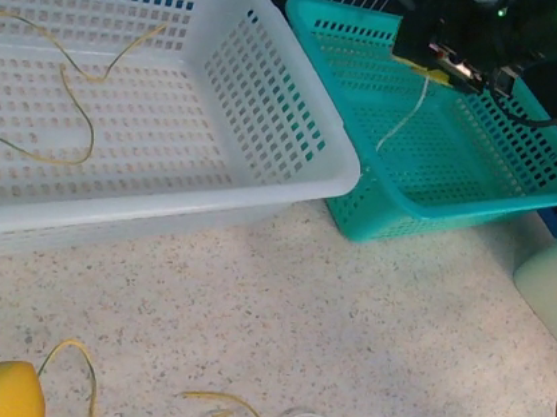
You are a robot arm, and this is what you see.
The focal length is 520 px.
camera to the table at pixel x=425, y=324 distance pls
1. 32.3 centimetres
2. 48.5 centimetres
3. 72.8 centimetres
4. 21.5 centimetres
2.
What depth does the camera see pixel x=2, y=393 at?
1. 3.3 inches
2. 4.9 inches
1.
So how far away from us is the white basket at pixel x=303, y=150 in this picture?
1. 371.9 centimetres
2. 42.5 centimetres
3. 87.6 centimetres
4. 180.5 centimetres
2.
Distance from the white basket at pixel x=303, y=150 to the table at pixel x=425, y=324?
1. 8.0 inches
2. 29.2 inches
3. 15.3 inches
1.
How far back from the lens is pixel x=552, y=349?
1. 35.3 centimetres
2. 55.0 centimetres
2.
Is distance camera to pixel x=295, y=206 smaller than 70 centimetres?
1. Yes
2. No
1.
